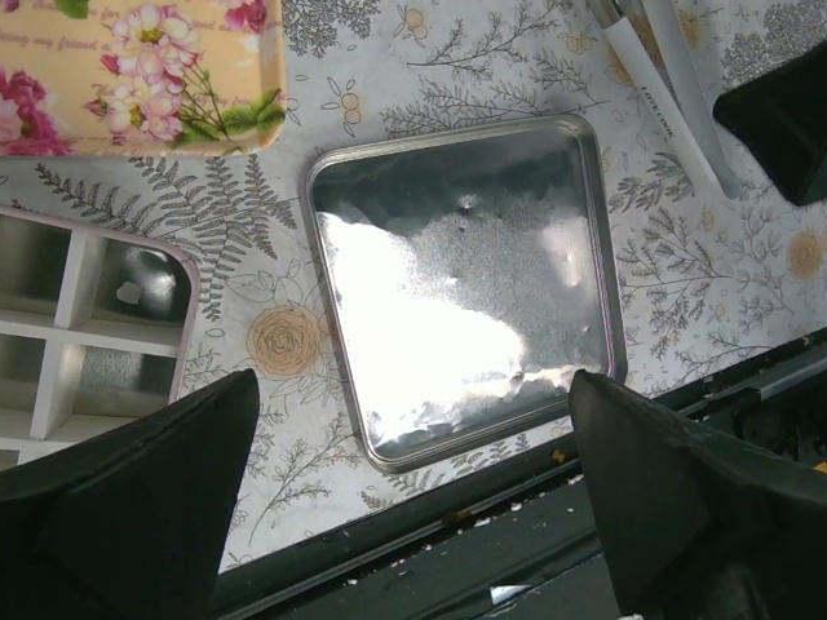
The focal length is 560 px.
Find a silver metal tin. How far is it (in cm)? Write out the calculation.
Location: (459, 226)
Endpoints: (444, 133), (494, 439)
Size in the image = √((494 − 444)² + (439 − 133)²) = 310 px
Physical size ≈ 18.8 cm
Depth = focal length × physical size / size in the image = 560 × 18.8 / 310 = 34.0 cm
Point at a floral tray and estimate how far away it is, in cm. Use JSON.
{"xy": [10, 76], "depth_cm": 24.5}
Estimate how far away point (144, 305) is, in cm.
27.2
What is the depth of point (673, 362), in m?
0.402
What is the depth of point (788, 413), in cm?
43.9
